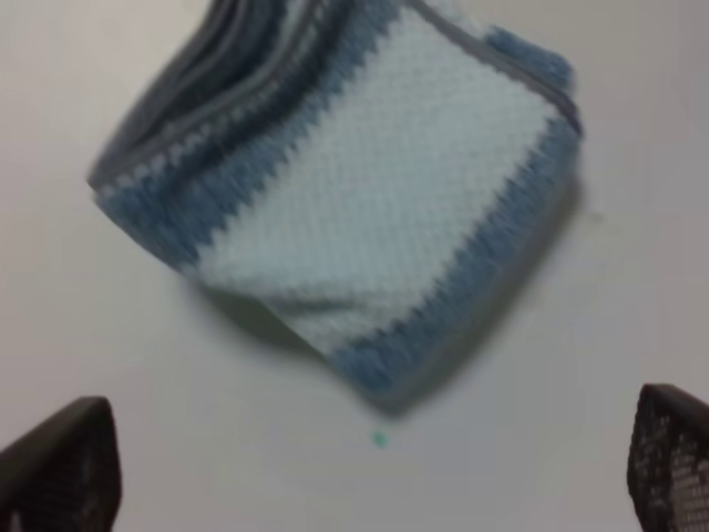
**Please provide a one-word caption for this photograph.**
Cloth

**Please compare the spot at (475, 73) and the spot at (143, 255) and say which is nearer to the camera.**
the spot at (475, 73)

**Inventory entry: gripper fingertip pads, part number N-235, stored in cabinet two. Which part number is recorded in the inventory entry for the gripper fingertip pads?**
The recorded part number is N-235.

**Quick check: how far is the spot at (475, 73) from the spot at (27, 401) (cm)?**
approximately 28.3 cm

**If I'm looking through this camera, how far away is the towel seen at (343, 188) (cm)?**
approximately 30.5 cm

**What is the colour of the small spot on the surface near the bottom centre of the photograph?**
Green

**Roughly how far is the spot at (108, 372) from the towel seen at (343, 188) in the actual scene (cm)?**
approximately 16.6 cm

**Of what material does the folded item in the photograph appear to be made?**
It appears to be made of a soft, textured woven fabric.

